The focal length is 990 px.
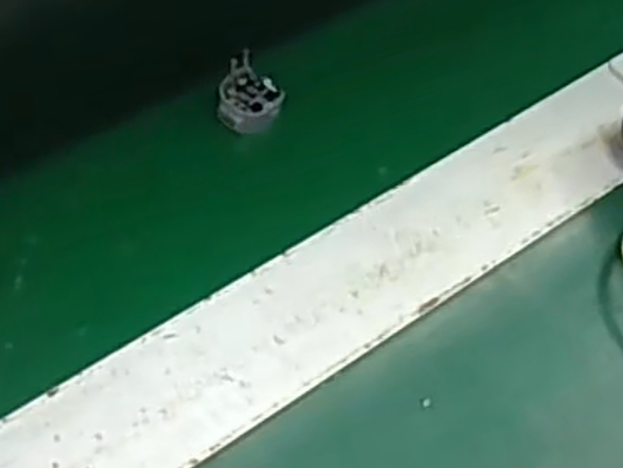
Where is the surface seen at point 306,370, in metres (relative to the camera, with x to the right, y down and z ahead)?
(-0.002, 0.049, 0.359)

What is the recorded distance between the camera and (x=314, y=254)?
383 mm

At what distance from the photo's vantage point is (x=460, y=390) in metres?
0.37

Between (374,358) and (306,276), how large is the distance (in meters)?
0.04

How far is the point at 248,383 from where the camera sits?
35.3cm

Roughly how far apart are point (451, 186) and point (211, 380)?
0.428ft

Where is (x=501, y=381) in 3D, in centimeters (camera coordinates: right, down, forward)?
(6.8, 5.3, 36.8)

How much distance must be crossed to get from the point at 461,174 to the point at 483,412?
0.331 ft

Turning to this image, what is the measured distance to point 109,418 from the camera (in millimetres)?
338

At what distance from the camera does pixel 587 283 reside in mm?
394

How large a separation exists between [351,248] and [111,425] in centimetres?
11.5

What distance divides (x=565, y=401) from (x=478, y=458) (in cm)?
4.0

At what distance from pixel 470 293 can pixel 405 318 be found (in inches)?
1.15

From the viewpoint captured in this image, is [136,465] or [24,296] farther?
[24,296]

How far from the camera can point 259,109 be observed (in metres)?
0.42

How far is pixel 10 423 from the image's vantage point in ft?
1.09

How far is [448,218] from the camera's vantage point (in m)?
0.40

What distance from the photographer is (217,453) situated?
1.106 ft

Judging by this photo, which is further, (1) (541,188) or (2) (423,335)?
(1) (541,188)

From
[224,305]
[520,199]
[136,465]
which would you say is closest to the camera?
[136,465]

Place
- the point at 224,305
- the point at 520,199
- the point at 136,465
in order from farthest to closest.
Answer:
1. the point at 520,199
2. the point at 224,305
3. the point at 136,465

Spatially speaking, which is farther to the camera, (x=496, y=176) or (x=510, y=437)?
(x=496, y=176)

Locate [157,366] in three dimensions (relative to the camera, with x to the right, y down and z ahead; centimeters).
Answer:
(-5.5, 4.7, 35.1)
